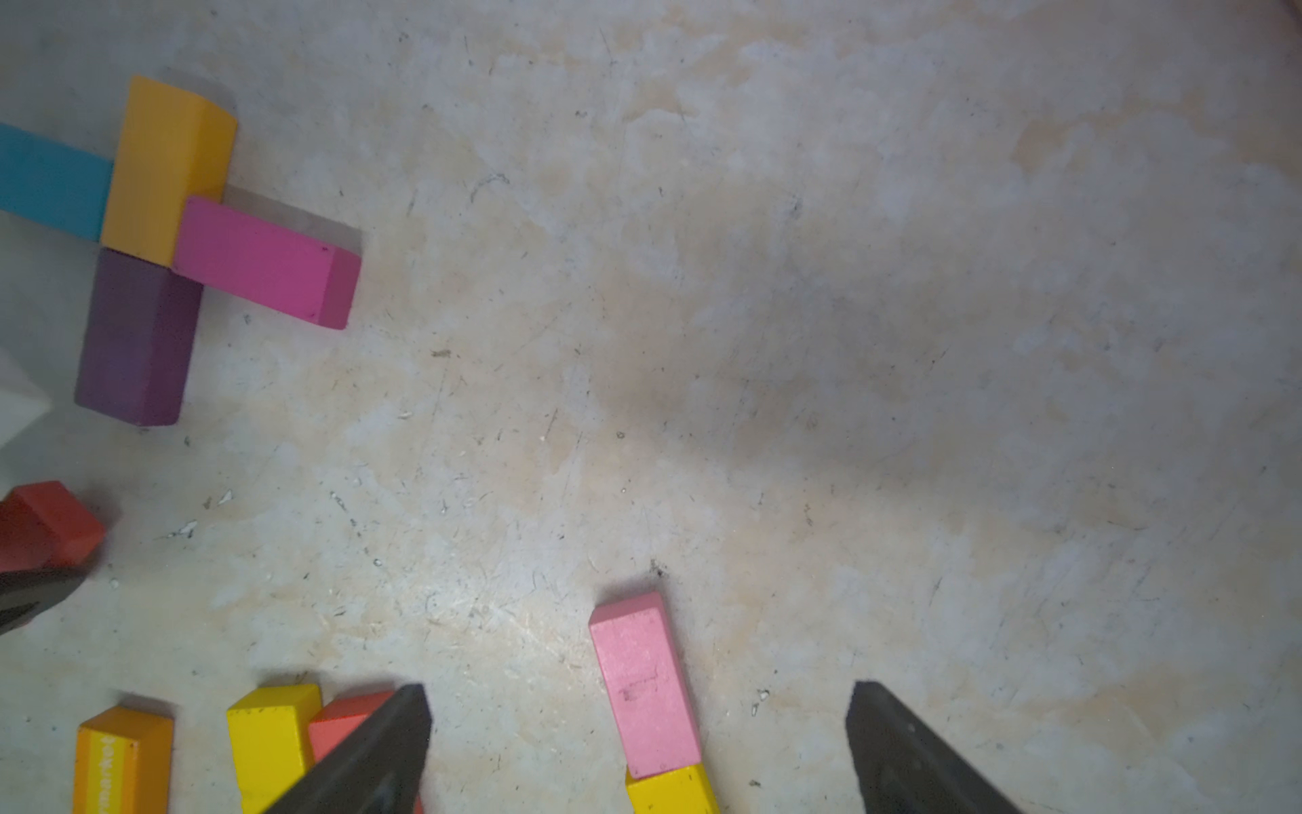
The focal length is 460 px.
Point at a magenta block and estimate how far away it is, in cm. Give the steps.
Location: (266, 259)
Edges: (252, 301), (279, 226)
Apparent span = √((279 - 252)² + (301 - 226)²) = 80 px
True span ≈ 2.7 cm
Distance from the camera = focal length × true span / apparent span = 460 × 2.7 / 80 = 15.5 cm
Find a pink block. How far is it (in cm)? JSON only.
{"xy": [645, 690], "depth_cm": 17.1}
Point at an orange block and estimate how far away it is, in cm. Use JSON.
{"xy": [167, 167], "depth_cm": 16.3}
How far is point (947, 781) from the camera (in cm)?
6.6
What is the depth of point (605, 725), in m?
0.188
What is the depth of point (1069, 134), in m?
0.162
